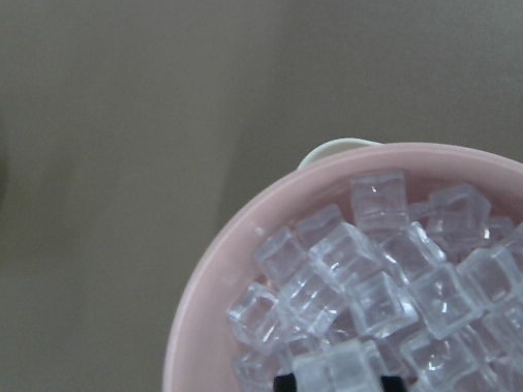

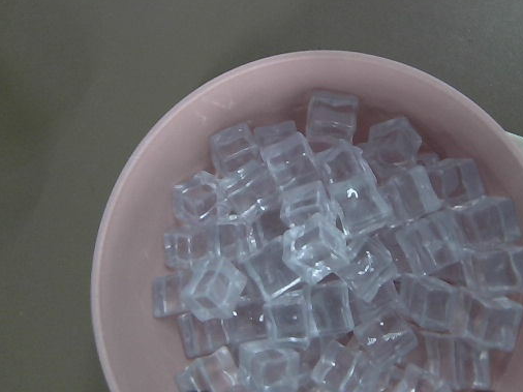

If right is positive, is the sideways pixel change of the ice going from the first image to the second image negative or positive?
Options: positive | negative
negative
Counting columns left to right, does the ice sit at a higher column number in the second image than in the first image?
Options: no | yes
no
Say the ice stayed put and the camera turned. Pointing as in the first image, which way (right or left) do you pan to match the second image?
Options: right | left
right
